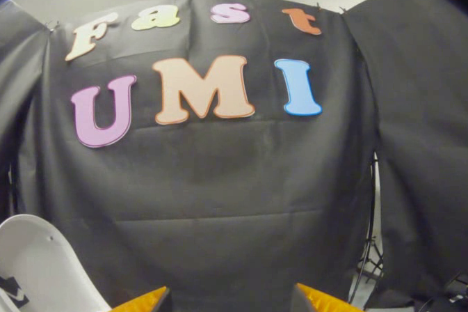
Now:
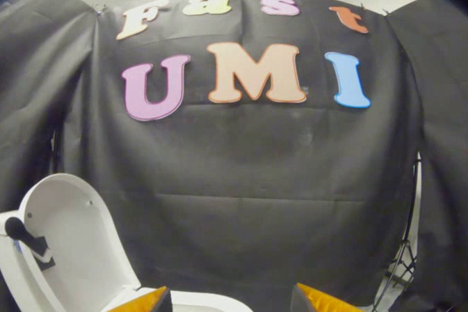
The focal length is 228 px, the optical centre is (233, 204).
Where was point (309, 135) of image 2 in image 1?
[260, 148]
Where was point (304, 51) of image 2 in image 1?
[252, 60]
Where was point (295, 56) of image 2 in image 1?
[243, 67]
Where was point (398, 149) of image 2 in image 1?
[352, 153]
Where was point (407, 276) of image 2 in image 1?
[377, 272]
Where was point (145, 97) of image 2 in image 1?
[94, 122]
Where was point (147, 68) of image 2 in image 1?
[95, 91]
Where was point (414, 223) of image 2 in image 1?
[376, 221]
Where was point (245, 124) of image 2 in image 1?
[194, 143]
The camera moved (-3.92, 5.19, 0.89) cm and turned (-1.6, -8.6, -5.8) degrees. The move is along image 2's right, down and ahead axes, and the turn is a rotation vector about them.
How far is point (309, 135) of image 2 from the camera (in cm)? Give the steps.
Same point in image 1: (260, 148)
Lens distortion: too large to triangulate
Depth ≈ 74.4 cm
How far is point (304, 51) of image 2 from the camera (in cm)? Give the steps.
Same point in image 1: (252, 60)
Lens distortion: too large to triangulate
Depth ≈ 68.6 cm
